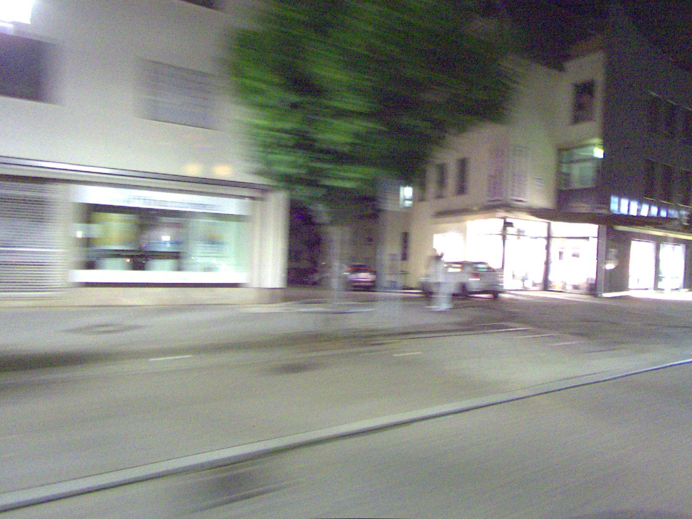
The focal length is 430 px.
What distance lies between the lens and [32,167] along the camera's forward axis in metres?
9.46

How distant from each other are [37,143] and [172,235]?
330 cm

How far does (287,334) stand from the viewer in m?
7.32

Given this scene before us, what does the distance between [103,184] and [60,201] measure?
3.07 feet

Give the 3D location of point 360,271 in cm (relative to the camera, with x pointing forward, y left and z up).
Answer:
(2477, -89, -69)

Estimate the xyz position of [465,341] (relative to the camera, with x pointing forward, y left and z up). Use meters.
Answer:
(7.25, -2.06, -1.37)

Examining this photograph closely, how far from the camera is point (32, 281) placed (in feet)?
36.3

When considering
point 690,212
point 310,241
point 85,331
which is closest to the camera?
point 85,331

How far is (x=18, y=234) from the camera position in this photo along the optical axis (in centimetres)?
963

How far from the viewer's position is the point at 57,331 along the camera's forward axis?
6976 mm

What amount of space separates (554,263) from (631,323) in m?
12.9

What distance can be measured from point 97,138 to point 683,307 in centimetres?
1757

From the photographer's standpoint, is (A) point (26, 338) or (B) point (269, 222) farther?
(B) point (269, 222)

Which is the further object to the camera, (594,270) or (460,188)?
(460,188)

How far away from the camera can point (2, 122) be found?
9357 mm

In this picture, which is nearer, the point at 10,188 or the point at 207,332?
the point at 207,332

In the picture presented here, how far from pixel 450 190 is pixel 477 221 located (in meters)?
2.82

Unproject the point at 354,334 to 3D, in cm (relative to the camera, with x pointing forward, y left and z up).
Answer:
(756, -16, -127)

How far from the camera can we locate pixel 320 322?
8.53 m

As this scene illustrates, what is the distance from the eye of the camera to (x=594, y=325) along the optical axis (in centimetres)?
944

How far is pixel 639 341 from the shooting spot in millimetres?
7751

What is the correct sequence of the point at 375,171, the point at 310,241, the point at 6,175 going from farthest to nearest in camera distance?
the point at 310,241
the point at 6,175
the point at 375,171

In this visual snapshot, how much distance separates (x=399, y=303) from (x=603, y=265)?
444 inches
